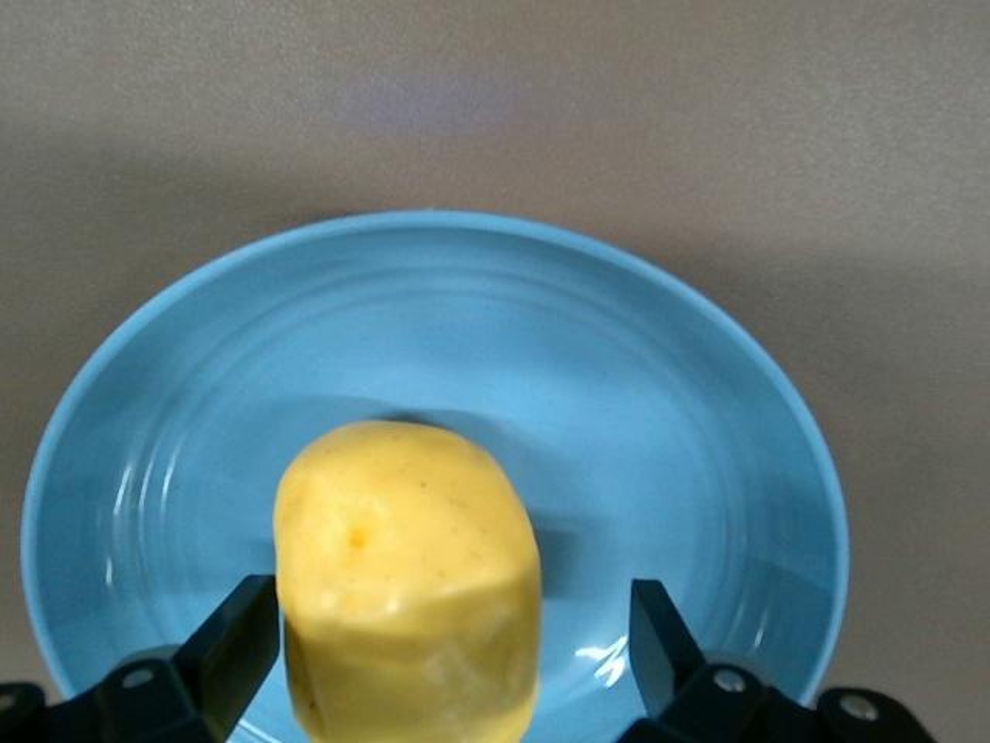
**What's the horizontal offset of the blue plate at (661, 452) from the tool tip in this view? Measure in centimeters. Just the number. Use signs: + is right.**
5.2

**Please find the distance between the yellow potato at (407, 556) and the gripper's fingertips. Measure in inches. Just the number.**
2.0

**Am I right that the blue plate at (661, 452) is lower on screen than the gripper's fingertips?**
no

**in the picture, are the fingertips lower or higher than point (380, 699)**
higher

